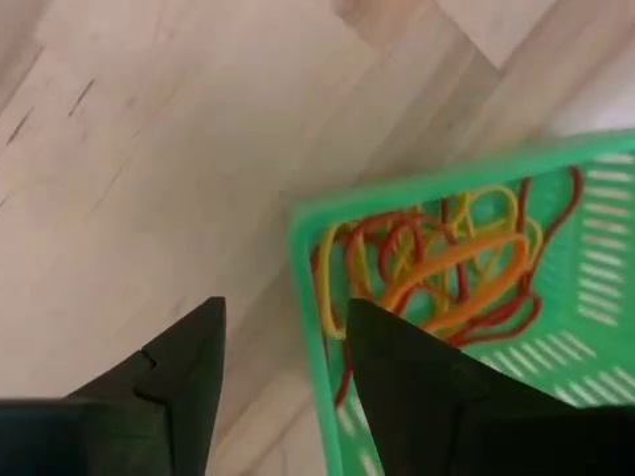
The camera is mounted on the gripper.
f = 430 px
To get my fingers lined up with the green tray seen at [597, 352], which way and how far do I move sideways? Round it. It's 14cm right.
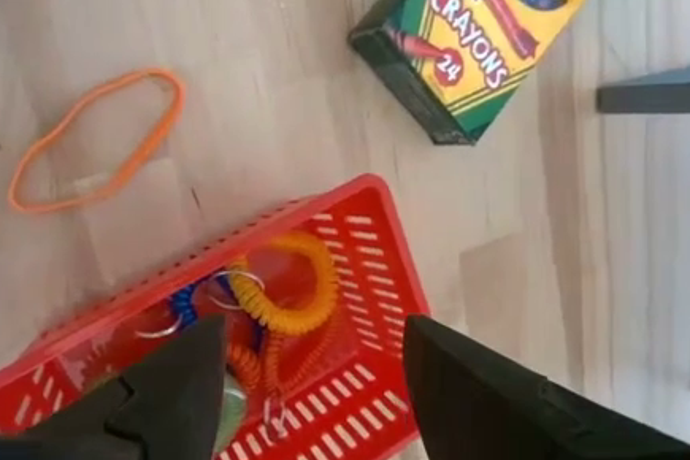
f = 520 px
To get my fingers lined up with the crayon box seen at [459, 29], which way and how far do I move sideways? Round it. It's 7cm right.
